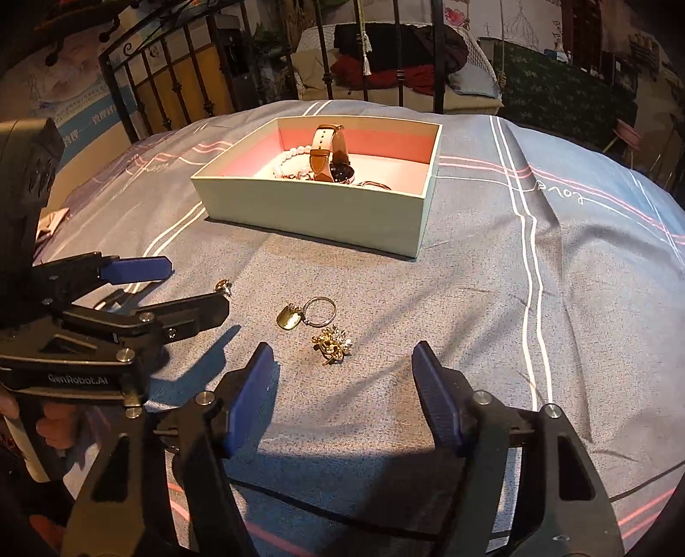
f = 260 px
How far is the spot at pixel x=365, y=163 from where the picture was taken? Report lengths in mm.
261
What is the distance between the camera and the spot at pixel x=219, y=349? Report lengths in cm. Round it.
14
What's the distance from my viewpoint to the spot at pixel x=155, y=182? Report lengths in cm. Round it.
31
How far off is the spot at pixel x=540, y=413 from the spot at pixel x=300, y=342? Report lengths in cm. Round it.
12
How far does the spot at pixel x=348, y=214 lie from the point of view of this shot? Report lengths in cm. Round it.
16
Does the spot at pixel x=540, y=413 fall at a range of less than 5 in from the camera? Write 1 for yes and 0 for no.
1
